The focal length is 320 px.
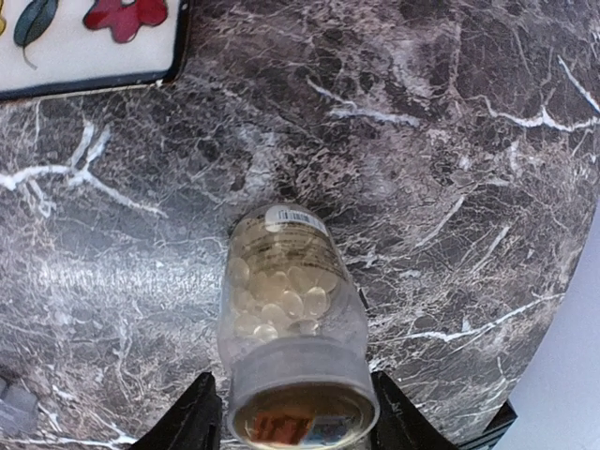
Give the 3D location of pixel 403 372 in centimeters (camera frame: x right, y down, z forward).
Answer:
(8.6, 11.3, 21.9)

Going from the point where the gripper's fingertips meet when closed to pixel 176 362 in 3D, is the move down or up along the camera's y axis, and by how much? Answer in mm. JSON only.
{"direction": "down", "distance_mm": 32}

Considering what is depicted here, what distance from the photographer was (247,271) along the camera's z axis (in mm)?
108

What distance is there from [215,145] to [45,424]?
277mm

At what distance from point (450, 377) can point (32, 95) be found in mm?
341

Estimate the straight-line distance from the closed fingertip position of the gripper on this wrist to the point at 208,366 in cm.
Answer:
10.7

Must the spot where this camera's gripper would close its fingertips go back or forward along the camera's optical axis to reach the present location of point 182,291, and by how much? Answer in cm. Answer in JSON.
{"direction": "forward", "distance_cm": 6.5}

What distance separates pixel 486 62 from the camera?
140 millimetres

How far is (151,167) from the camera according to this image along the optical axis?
0.13 metres

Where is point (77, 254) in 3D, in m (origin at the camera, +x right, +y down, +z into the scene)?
(-0.110, 0.015, 0.140)

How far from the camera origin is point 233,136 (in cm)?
13.5

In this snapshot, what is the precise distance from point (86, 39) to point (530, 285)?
1.089 ft

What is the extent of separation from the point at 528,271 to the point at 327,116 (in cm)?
20.7

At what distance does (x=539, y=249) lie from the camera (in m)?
0.20

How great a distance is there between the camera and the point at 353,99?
138 mm

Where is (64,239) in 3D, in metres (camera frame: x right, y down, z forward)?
(-0.116, 0.007, 0.136)

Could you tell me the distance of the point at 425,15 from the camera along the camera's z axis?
12.6cm

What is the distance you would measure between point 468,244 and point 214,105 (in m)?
0.17

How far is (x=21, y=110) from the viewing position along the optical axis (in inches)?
4.25

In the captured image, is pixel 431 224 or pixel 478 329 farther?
pixel 478 329

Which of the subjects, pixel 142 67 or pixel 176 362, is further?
pixel 176 362

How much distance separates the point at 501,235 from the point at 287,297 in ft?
0.57

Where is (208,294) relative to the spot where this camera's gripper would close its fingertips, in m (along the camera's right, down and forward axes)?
(-0.043, -0.016, 0.068)

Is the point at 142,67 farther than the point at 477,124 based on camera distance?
No

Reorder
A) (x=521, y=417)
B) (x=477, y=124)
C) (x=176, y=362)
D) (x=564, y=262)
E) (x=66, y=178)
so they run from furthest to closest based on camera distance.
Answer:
(x=521, y=417), (x=564, y=262), (x=176, y=362), (x=477, y=124), (x=66, y=178)

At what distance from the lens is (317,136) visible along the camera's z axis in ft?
0.46

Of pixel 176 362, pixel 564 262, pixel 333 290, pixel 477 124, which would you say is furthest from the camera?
pixel 564 262
